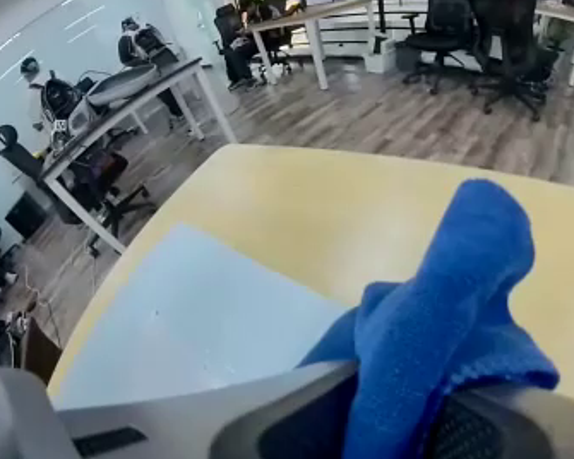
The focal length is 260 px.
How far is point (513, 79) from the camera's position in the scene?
1275mm

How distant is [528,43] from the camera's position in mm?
879

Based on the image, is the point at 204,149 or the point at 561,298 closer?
the point at 561,298

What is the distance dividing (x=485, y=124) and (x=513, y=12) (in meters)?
0.75

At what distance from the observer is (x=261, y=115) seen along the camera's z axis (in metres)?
2.53

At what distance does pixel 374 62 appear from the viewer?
7.757 ft

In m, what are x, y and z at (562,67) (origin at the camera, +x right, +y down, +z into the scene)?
(2.936, -2.032, 1.548)

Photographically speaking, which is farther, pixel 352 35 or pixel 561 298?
pixel 352 35

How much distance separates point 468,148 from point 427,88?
3.390 feet

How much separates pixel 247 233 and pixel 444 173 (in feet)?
0.75

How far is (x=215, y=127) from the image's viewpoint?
274.1 cm

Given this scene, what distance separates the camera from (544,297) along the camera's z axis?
126mm

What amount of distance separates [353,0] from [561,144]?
2.38m

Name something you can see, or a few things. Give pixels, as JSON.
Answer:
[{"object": "cloth", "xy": [430, 290]}]

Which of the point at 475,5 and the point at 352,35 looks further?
the point at 352,35

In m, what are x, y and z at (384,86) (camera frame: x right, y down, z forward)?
(0.819, -1.365, 2.136)

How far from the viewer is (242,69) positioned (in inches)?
126.74

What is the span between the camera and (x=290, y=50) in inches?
146.60
